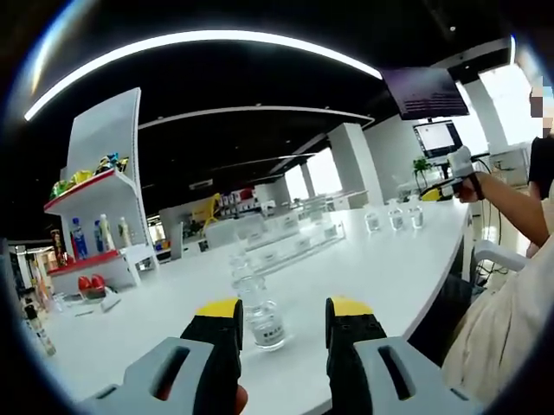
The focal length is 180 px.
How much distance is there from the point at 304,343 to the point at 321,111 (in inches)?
158.75

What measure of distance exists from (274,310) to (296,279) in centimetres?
19.7

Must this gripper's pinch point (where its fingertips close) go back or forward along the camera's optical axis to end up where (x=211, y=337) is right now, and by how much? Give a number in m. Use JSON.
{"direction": "back", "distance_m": 0.065}

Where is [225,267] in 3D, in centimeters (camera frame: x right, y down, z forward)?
(-20.7, 20.7, 61.6)

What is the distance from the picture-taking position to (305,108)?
322.6 cm

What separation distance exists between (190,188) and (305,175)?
3537 millimetres

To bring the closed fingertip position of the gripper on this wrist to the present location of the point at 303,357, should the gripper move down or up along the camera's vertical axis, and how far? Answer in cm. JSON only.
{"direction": "down", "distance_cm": 10.6}

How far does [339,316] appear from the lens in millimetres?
81

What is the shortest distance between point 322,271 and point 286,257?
5.28 inches

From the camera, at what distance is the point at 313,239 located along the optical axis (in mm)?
538

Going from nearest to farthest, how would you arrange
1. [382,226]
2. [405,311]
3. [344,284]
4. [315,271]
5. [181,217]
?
[405,311]
[344,284]
[315,271]
[382,226]
[181,217]

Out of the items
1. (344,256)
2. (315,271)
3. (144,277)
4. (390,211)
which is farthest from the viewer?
(144,277)

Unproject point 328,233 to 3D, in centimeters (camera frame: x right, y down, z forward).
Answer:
(14.5, 7.4, 56.5)

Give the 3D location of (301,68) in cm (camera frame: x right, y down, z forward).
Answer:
(29.9, -224.7, 224.0)

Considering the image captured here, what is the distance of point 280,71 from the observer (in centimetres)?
221.8

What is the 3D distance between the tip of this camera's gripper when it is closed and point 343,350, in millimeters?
74

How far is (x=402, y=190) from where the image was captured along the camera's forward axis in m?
2.201

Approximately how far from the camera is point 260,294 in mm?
180

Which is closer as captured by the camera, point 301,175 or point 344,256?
point 344,256

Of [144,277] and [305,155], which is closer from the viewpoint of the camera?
[144,277]

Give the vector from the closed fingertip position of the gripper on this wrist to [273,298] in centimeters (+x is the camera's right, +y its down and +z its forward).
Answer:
(-1.5, 11.3, 18.5)

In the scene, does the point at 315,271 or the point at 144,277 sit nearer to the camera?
the point at 315,271

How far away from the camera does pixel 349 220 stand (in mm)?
886

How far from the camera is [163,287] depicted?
488mm

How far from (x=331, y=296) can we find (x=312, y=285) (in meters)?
0.059

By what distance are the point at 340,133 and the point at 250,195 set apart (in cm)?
302.0

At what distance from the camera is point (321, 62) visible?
2.141m
